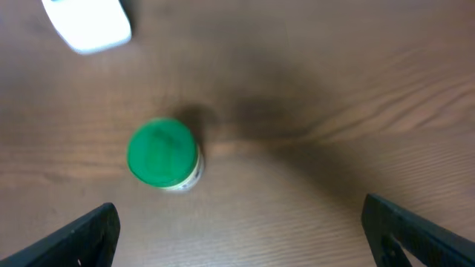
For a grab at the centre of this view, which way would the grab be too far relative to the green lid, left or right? right
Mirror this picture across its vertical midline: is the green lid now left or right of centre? right
